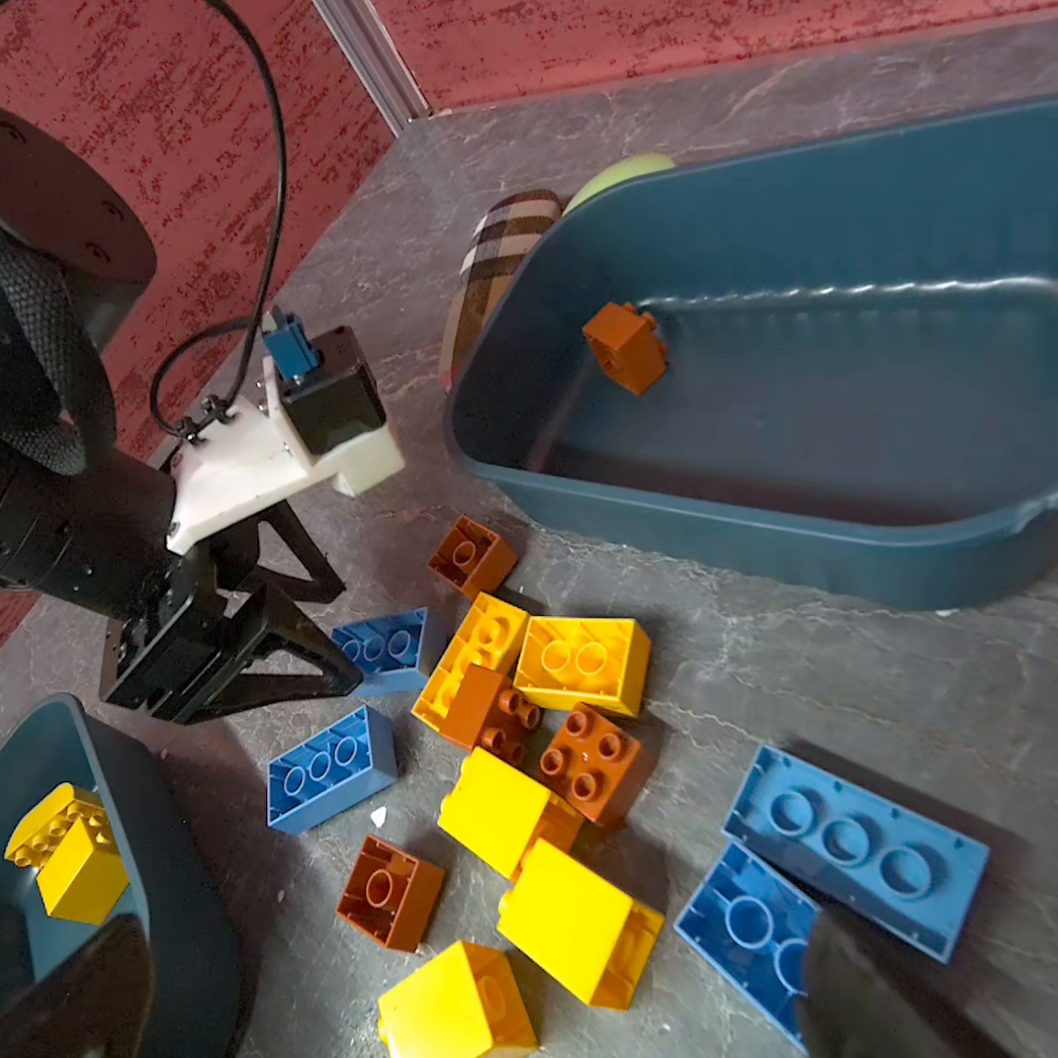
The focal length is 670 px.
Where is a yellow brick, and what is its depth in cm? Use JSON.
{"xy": [458, 1021], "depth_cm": 21.6}
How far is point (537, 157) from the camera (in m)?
0.528
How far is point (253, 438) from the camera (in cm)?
26.1
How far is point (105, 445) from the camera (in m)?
0.214
